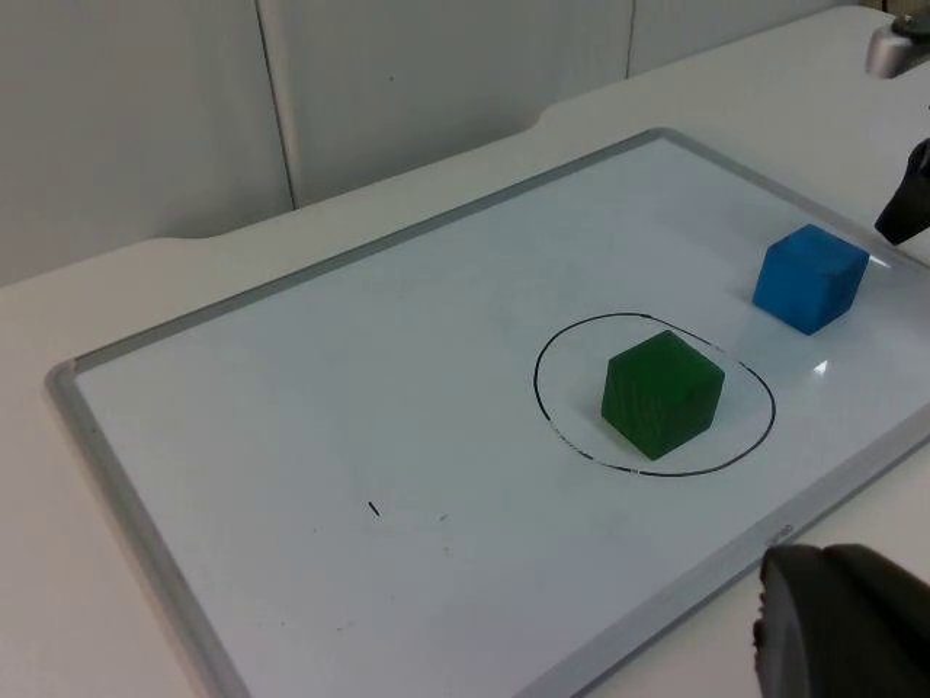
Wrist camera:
### 40 mm wide hole, the blue cube at 811,269 pass or not
No.

### Give your best guess for how wide the green cube at 663,388 is. Report lengths in mm. Reply in plain English.
The physical width of the green cube at 663,388 comes out to 70 mm.

### The green cube at 663,388 is how far from the circle at 570,371 (mm)? Reply in plain English.
The 3D distance between the circle at 570,371 and the green cube at 663,388 comes to 98 mm.

